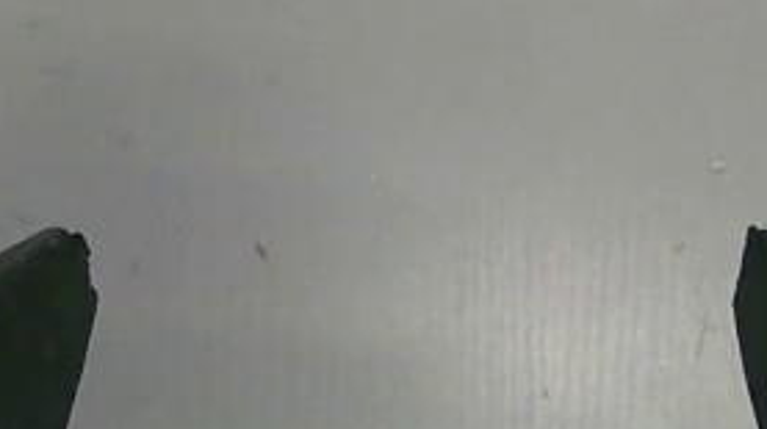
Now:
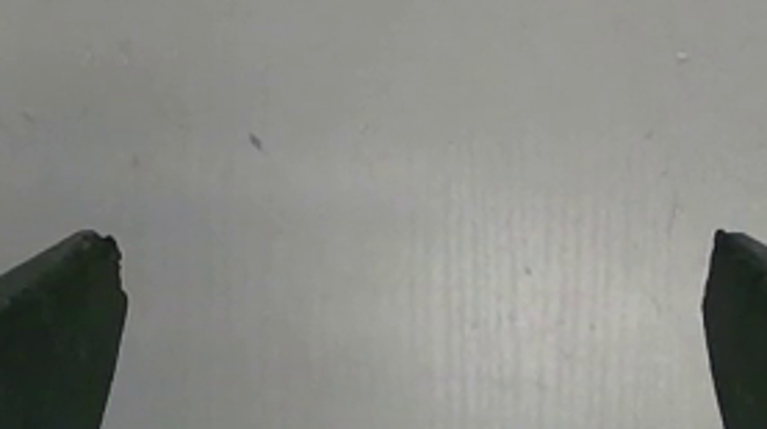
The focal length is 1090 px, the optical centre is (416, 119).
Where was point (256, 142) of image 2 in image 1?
[260, 251]
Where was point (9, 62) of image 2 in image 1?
[4, 161]
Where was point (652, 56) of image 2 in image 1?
[684, 166]
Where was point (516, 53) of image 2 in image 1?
[539, 161]
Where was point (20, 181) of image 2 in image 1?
hidden
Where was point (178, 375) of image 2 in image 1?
out of view
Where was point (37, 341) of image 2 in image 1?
on the gripper
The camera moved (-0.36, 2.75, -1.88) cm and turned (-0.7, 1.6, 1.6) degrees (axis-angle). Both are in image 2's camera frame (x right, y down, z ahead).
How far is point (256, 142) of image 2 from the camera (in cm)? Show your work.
Match in image 1: (260, 251)
Lens distortion: small
Corrected for the turn = (260, 251) rotated by (0.7, -1.6, -1.6) degrees = (233, 243)
Shift in y = 243 - 142 = 101 px
Pixels from centre = 243 - 119 = 124 px
Depth = (focal length · move down - pixels from centre · move ahead) / shift = (1090 · 2.75 - 124 · (-1.88)) / 101 = (2997.5 - (-233.12)) / 101 = 3230.62 / 101 = 32.0 cm
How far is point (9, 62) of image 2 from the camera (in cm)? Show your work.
Match in image 1: (4, 161)
Lens distortion: small
Corrected for the turn = (4, 161) rotated by (0.7, -1.6, -1.6) degrees = (-30, 160)
Shift in y = 160 - 62 = 98 px
Pixels from centre = 160 - 119 = 41 px
Depth = (focal length · move down - pixels from centre · move ahead) / shift = (1090 · 2.75 - 41 · (-1.88)) / 98 = (2997.5 - (-77.08)) / 98 = 3074.58 / 98 = 31.4 cm
